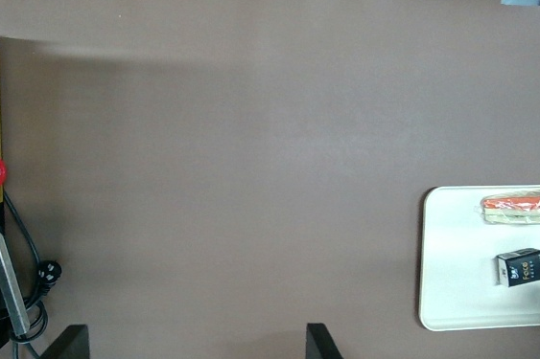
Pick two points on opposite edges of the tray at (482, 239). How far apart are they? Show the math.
True size ≈ 25.9 cm
Edge pixels: (482, 187), (482, 327)
Size in pixels = 327 - 187 = 140 px
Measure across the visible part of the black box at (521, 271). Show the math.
True size ≈ 5.7 cm
Edge pixels: (518, 251), (524, 284)
Size in pixels = √((524 - 518)² + (284 - 251)²) = 34 px
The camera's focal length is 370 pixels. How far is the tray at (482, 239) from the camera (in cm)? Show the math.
Distance = focal length × true size / size in pixels = 370 × 25.9 / 140 = 68.5 cm
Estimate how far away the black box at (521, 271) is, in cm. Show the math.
Distance = focal length × true size / size in pixels = 370 × 5.7 / 34 = 62.0 cm
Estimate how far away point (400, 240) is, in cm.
64.0
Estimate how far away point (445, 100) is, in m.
0.619
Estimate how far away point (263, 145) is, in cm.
59.4
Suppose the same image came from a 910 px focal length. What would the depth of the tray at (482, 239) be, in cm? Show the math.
Distance = focal length × true size / size in pixels = 910 × 25.9 / 140 = 168.3 cm
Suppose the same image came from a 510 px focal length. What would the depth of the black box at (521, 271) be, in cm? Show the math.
Distance = focal length × true size / size in pixels = 510 × 5.7 / 34 = 85.5 cm
